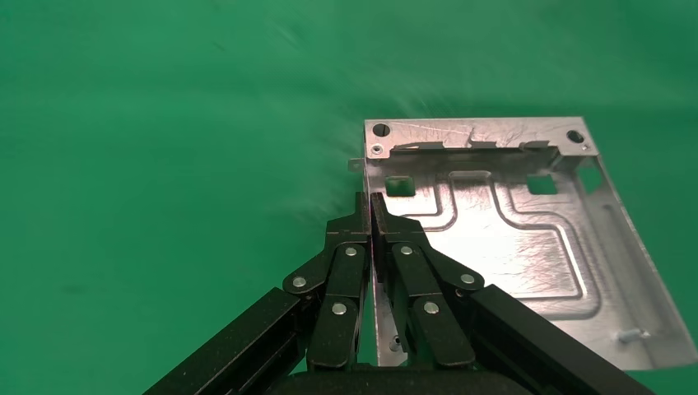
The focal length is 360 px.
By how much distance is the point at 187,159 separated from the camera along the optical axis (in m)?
0.221

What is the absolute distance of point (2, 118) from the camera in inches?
8.43

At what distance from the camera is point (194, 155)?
221 mm

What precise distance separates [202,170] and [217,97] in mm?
48

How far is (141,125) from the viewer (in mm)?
221

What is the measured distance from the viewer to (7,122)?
21.4 cm

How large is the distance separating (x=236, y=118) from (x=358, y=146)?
3.12 inches

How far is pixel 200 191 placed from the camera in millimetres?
219

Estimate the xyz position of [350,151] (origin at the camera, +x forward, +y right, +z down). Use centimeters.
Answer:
(21.6, -0.1, -3.0)

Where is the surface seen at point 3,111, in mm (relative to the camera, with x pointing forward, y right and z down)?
(215, -209, -54)

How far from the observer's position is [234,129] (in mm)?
225

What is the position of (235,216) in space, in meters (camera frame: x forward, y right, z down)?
(0.218, -0.070, 0.009)

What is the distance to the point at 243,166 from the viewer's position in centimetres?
22.0

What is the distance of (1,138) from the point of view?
21.3 centimetres
